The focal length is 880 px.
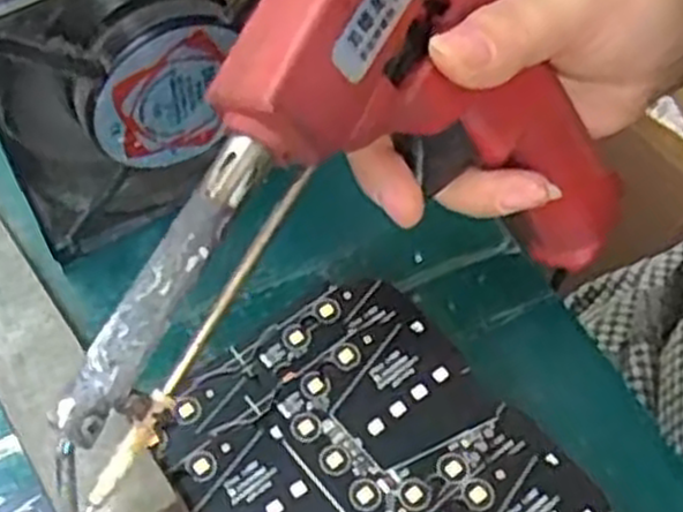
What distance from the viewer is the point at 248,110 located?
0.670ft

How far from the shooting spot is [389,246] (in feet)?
1.10

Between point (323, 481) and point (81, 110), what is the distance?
0.466ft

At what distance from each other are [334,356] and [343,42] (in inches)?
4.04

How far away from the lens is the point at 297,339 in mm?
278

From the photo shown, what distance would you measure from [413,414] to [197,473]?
64 millimetres

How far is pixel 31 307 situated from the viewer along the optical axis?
0.27m

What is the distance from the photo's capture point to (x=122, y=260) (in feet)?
1.09

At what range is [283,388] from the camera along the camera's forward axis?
0.27 m

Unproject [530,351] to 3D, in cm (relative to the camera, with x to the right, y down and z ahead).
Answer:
(6.4, 3.3, 31.8)

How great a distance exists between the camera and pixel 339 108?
214mm

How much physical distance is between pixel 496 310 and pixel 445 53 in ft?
0.43

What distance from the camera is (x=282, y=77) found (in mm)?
201

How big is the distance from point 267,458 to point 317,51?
0.12 metres

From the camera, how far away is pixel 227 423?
25.9cm

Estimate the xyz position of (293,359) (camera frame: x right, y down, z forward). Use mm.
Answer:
(-16, 32, 274)

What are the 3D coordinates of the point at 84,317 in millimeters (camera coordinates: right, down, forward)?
(-95, 23, 318)
